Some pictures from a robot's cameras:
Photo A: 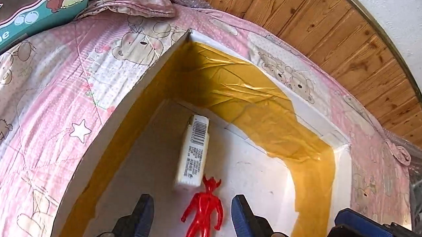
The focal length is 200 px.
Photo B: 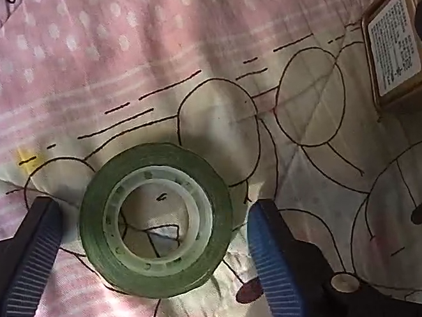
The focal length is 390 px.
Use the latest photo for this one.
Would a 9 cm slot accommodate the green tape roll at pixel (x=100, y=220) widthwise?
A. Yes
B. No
A

